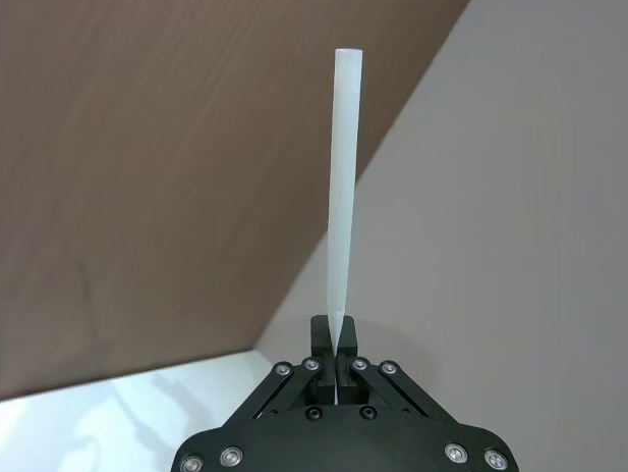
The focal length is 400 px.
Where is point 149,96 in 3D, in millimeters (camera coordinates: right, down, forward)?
(-148, -125, 360)

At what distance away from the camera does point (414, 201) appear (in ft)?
2.201

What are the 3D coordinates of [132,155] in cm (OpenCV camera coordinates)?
(-17.1, -7.6, 37.8)

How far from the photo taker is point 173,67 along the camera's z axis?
362mm

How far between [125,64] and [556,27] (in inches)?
23.44

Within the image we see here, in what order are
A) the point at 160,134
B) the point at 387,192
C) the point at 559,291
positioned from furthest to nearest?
1. the point at 387,192
2. the point at 559,291
3. the point at 160,134

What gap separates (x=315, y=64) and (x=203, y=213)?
0.755 ft

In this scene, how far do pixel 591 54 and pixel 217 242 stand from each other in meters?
0.582

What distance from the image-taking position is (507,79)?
61.3 centimetres

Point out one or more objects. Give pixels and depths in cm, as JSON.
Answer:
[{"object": "tube", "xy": [341, 213], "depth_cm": 14.9}]

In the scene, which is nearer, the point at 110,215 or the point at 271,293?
the point at 110,215

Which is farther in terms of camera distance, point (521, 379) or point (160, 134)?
point (521, 379)

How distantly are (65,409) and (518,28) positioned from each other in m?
0.803

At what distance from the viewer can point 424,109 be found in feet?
2.239

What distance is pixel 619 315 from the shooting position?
1.638 feet

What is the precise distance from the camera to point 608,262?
1.682 ft

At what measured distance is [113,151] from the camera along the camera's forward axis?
0.361 meters

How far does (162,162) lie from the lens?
408 mm
